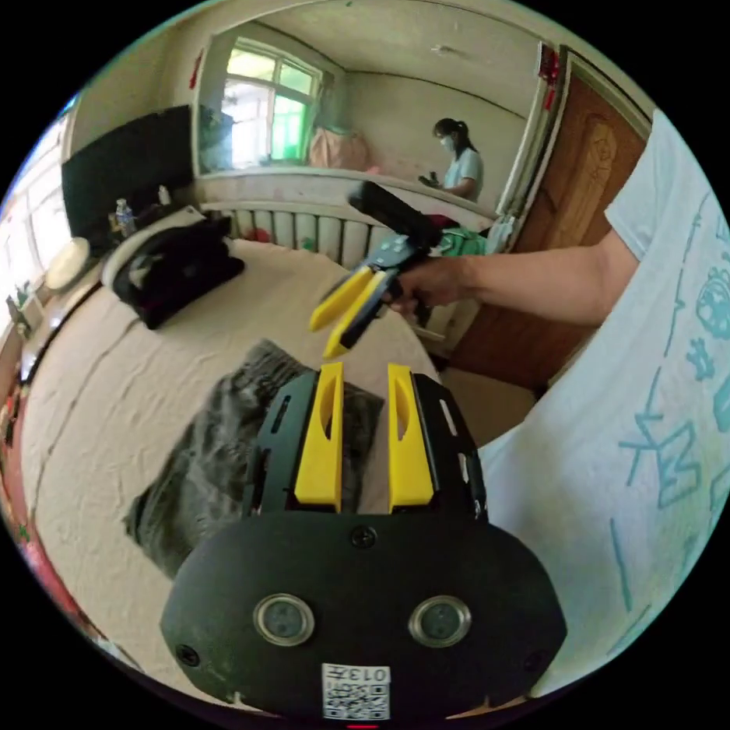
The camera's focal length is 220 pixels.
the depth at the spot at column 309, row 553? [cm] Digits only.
4.1

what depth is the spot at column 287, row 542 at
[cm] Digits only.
4.3

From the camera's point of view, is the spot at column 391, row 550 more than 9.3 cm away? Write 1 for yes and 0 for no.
0

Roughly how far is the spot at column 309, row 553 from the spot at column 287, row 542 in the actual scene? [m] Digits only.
0.006

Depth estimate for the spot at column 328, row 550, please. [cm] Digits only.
4.2

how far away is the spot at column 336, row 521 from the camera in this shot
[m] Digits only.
0.049

